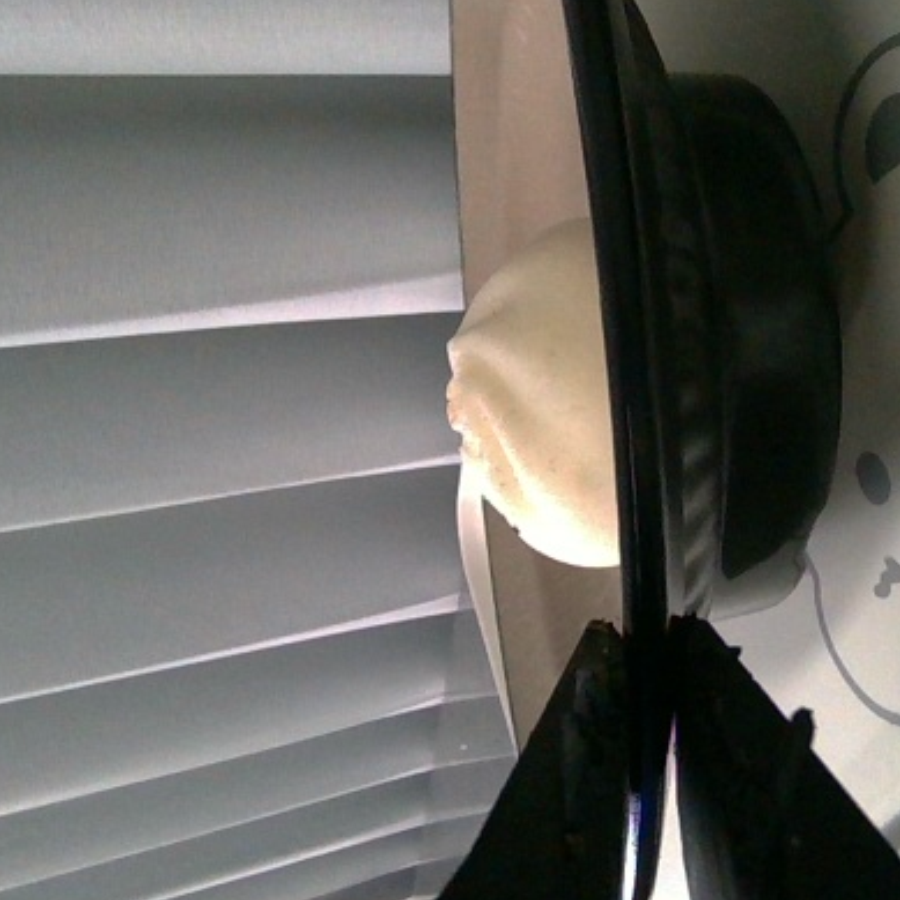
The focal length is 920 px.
In the left-right direction, how far is the bun from the fingers? I need it in mm.
left: 10 millimeters

Is the bun beyond where the jaws end up after a 29 millimeters advance along their pointing direction?
[a] No [b] Yes
[b] Yes

